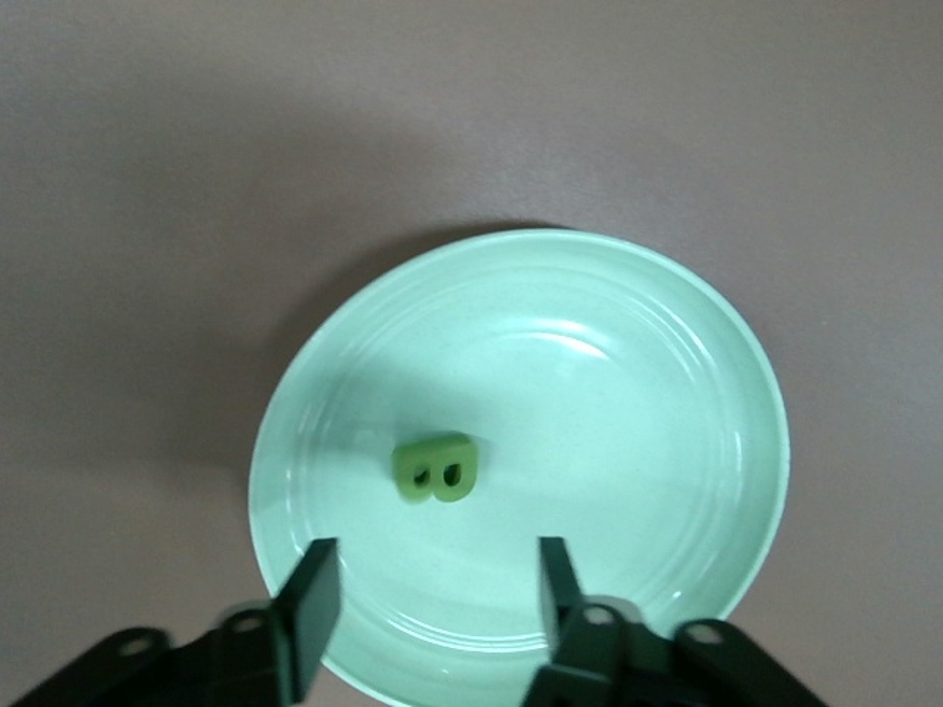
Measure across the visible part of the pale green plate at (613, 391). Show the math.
Actual span ≈ 19.3 cm
Edge pixels: (261, 566), (763, 355)
Apparent span = √((763 − 261)² + (566 − 355)²) = 545 px
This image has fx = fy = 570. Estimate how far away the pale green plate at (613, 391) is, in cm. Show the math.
Distance = focal length × actual span ÷ apparent span = 570 × 19.3 ÷ 545 = 20.2 cm
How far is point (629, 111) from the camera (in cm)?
19.6
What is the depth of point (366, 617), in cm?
22.2
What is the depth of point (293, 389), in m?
0.186
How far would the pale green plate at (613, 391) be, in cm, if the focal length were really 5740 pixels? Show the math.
Distance = focal length × actual span ÷ apparent span = 5740 × 19.3 ÷ 545 = 203.3 cm
